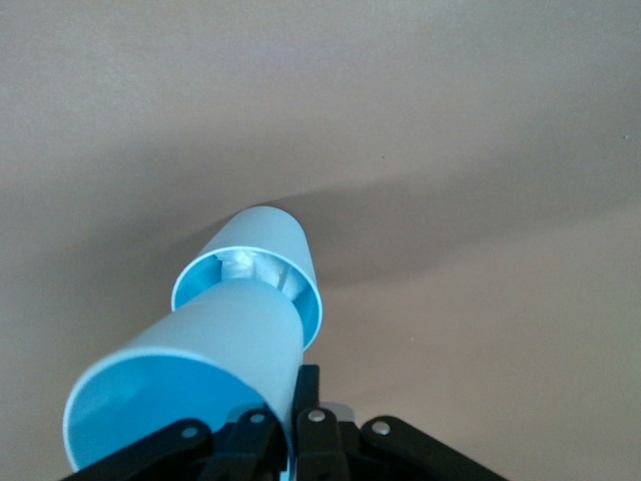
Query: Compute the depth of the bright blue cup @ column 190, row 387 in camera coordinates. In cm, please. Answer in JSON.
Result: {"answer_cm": 17.8}
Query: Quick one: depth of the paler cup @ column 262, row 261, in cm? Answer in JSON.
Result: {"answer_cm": 20.1}
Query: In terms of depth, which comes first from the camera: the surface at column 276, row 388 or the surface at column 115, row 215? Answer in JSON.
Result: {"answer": "surface at column 276, row 388"}
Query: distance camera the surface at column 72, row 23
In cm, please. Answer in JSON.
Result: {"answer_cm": 20.9}
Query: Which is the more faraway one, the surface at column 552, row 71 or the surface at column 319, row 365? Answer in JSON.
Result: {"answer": "surface at column 319, row 365"}
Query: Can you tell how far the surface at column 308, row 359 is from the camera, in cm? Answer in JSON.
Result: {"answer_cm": 31.1}
